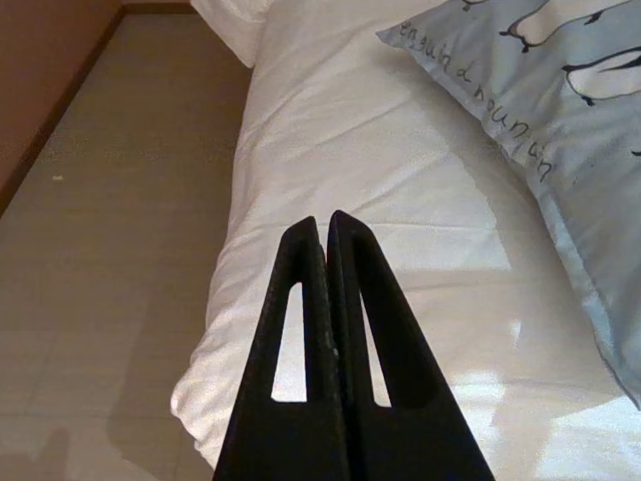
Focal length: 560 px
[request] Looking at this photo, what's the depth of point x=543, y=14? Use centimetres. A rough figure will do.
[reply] 55 cm
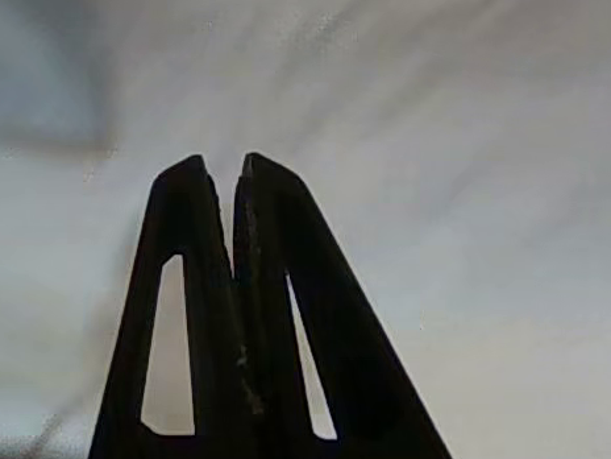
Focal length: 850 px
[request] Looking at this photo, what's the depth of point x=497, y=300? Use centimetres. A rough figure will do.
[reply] 44 cm
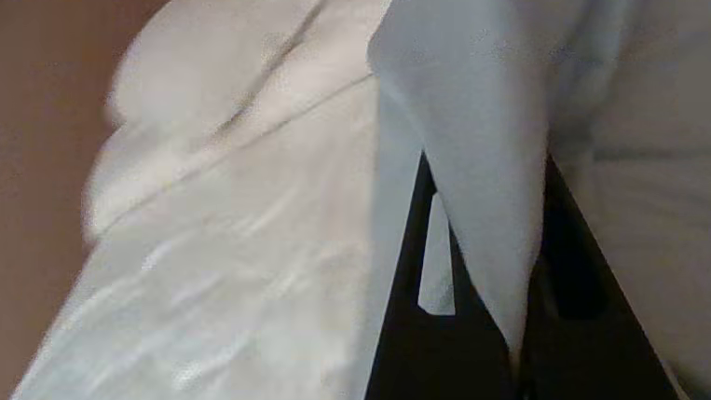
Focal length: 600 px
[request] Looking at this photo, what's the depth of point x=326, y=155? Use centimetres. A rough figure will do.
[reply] 105 cm
